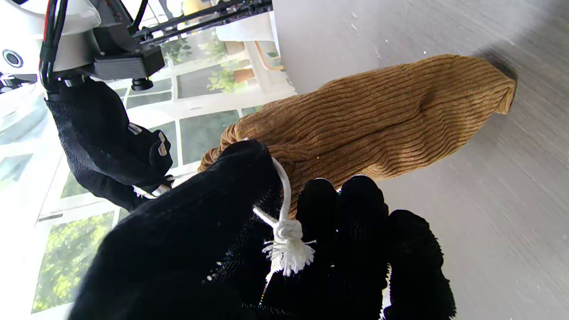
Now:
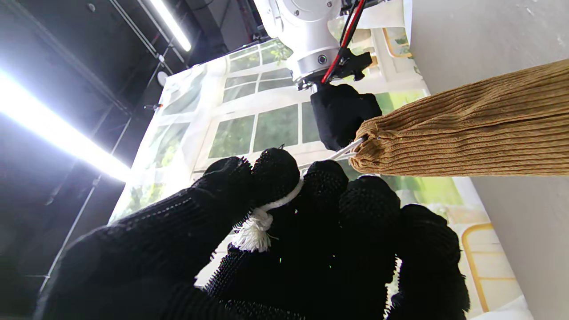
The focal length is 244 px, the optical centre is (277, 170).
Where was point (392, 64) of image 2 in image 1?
[267, 76]
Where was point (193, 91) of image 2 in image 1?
[34, 115]
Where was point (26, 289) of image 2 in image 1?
out of view
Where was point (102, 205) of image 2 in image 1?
out of view
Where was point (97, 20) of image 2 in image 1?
out of view
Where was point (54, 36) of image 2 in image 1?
out of view
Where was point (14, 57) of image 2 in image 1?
out of view
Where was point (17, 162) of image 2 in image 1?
out of view
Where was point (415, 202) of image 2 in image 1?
hidden
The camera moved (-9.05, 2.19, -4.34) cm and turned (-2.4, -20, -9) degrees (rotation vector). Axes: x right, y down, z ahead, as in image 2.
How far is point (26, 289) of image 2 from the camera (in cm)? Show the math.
Match in image 1: out of view, so can't triangulate
Estimated depth ≈ 181.0 cm
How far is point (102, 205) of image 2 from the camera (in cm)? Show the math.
Match in image 1: out of view, so can't triangulate
Estimated depth ≈ 224.7 cm
